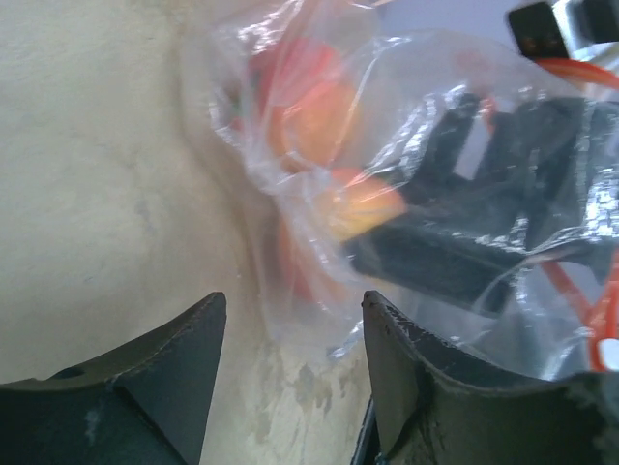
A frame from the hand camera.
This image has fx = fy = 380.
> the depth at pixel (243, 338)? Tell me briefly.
Pixel (243, 338) sits about 20.0 centimeters away.
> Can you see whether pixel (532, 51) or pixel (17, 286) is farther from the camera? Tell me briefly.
That's pixel (532, 51).
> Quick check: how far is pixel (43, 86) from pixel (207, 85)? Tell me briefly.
About 8.6 centimeters apart.
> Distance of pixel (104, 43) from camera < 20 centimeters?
yes
